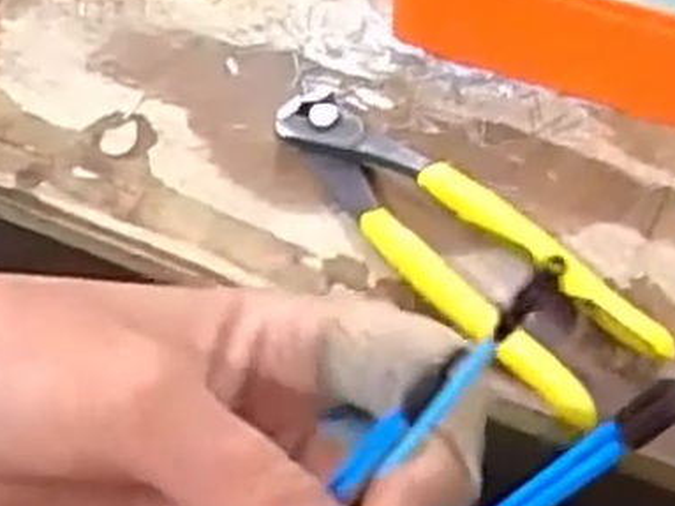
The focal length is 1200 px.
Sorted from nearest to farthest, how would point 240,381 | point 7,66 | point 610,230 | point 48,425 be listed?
point 48,425, point 240,381, point 610,230, point 7,66

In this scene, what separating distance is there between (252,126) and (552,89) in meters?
0.12

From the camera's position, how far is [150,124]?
0.46m

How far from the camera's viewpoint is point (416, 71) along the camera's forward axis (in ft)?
1.57

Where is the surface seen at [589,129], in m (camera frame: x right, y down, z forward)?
(0.097, -0.047, 0.457)

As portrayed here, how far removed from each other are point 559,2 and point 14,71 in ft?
0.70

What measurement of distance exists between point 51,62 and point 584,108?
0.21 m

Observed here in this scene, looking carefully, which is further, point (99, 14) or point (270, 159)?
point (99, 14)

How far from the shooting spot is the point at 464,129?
1.510 ft

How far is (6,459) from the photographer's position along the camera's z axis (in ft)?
0.76

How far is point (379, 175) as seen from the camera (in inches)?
17.14

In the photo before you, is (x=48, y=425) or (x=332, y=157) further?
(x=332, y=157)

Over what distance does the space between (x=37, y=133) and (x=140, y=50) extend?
57mm

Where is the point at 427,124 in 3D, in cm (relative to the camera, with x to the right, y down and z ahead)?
(3.5, -5.0, 46.6)

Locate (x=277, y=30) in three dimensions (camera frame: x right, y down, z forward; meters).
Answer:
(-0.024, -0.091, 0.497)

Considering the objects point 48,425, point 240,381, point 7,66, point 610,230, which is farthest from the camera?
point 7,66

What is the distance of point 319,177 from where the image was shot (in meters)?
0.44

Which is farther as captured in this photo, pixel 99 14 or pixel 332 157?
pixel 99 14

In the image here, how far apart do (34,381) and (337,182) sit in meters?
0.22

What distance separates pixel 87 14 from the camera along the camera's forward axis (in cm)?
50.2

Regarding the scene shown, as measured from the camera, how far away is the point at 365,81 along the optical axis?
475 millimetres

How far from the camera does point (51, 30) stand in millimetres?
497

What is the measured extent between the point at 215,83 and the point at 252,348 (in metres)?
0.24
